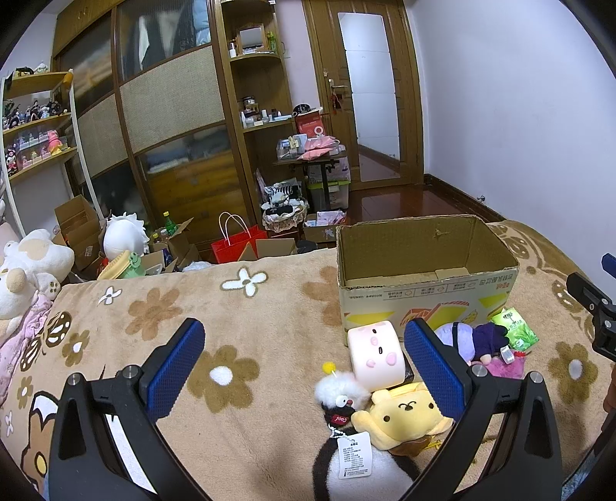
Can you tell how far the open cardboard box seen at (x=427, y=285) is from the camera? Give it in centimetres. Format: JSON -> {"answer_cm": 22.6}
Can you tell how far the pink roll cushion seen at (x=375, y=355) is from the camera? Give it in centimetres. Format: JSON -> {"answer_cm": 21.0}
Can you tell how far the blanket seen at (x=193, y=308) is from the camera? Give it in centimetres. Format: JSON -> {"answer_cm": 41.0}
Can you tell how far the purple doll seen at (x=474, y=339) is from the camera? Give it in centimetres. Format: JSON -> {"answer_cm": 20.3}
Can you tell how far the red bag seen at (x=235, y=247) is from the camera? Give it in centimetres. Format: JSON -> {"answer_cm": 91.0}
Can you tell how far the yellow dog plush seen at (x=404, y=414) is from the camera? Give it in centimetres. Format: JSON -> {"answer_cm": 17.0}
